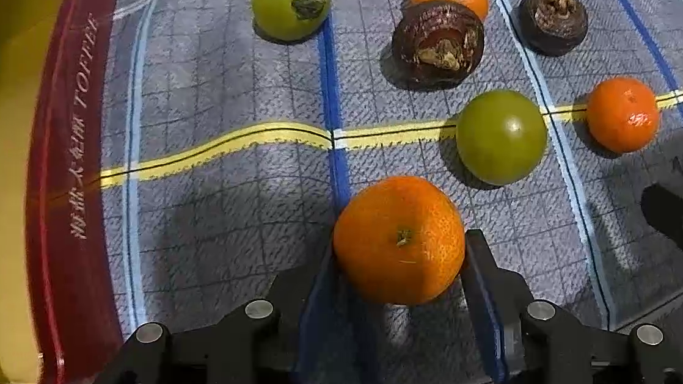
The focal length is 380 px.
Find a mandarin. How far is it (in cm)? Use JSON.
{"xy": [398, 238], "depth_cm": 9.7}
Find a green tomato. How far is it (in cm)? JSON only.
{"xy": [500, 136], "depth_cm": 12.9}
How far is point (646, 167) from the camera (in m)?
0.166
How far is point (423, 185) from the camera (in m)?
0.110
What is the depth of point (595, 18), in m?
0.210
